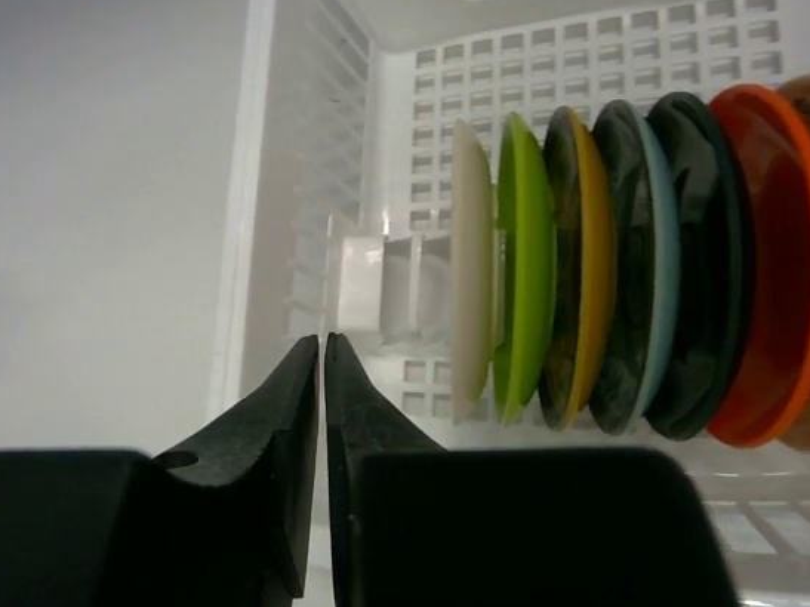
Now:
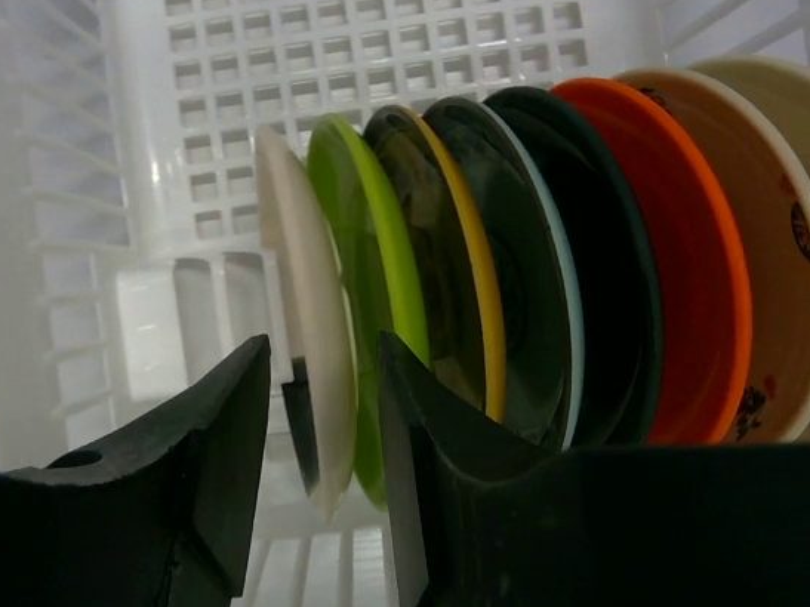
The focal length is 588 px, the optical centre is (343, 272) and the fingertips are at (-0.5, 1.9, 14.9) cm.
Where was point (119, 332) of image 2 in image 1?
[338, 280]
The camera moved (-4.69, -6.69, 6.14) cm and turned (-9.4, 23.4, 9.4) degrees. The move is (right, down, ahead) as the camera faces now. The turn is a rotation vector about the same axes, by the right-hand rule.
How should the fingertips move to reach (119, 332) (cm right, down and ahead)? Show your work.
In image 1: (338, 280)
Lens distortion: small
Without the rotation = (338, 280) rotated by (9.4, -23.4, -9.4) degrees = (75, 200)
Disparity in y = 200 - 332 = -132 px
Pixels from centre = 200 - 272 = -72 px
Depth = (focal length * move down - pixels from centre * move ahead) / disparity = (588 * (-6.69) - (-72) * 6.14) / (-132) = (-3933.72 - (-442.08)) / (-132) = -3491.64 / (-132) = 26.5 cm
Right of the camera = (x - centre x) * depth / focal length = (119 - 343) * 26.5 / 588 = -10.1 cm
Down from the camera = (y - centre y) * depth / focal length = (332 - 272) * 26.5 / 588 = 2.7 cm
From the fingertips = (right, down, depth) - fingertips = (-10.1, 2.7, 26.5) - (-0.5, 1.9, 14.9) = (-9.6, 0.8, 11.6) cm
Would closing now pinch that exact spot? no
